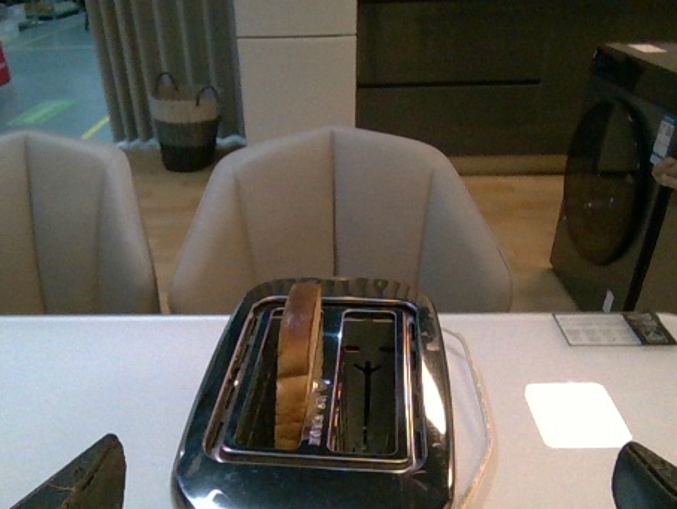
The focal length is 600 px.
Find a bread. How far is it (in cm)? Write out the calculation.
Location: (300, 356)
Edge pixels: (278, 363), (319, 366)
Apparent size = √((319 - 278)² + (366 - 363)²) = 41 px
True size ≈ 2.6 cm
Distance from the camera = focal length · true size / apparent size = 600 · 2.6 / 41 = 38.0 cm
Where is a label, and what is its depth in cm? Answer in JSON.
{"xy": [616, 330], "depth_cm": 74.4}
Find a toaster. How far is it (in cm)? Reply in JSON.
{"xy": [319, 484], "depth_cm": 29.8}
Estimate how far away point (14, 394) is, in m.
0.662
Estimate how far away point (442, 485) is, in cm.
30.0
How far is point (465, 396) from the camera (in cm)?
64.0
